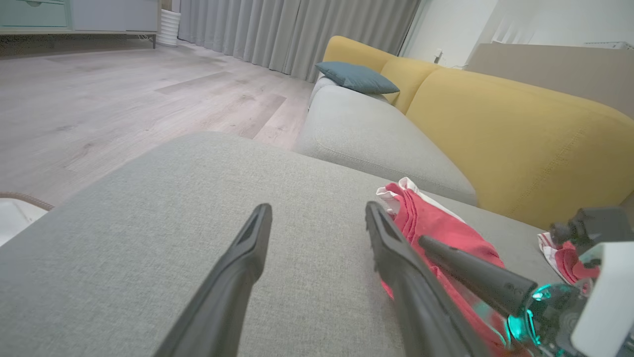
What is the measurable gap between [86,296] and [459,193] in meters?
0.81

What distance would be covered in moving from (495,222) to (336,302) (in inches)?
16.32

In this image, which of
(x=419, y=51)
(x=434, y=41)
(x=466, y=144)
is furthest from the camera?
(x=419, y=51)

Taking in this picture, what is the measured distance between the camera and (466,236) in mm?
273

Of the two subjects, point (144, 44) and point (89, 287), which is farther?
point (144, 44)

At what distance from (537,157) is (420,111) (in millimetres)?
858

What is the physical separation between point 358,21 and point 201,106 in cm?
272.4

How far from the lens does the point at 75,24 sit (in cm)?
155.9

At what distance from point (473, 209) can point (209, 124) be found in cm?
130.9

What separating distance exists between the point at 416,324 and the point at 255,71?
3.44 metres

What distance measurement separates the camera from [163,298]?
0.19 metres

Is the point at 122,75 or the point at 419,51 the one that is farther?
the point at 419,51

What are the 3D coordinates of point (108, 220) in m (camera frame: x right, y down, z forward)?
(-0.208, 0.031, 0.234)

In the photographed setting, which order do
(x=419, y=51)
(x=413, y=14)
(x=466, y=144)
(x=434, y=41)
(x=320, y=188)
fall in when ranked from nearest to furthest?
(x=320, y=188)
(x=466, y=144)
(x=434, y=41)
(x=419, y=51)
(x=413, y=14)

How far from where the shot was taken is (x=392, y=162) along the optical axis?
0.69 m

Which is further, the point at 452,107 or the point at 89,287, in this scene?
the point at 452,107

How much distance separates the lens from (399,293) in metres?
0.07

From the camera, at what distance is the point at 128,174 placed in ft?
1.01

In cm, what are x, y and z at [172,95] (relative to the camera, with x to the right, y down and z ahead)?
(-92.7, -59.9, 152.7)

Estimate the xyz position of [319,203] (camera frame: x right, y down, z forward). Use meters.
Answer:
(0.003, 0.020, 0.343)

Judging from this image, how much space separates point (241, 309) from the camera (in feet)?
0.22

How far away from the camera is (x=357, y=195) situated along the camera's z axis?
1.282ft

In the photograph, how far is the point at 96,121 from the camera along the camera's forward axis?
1028mm
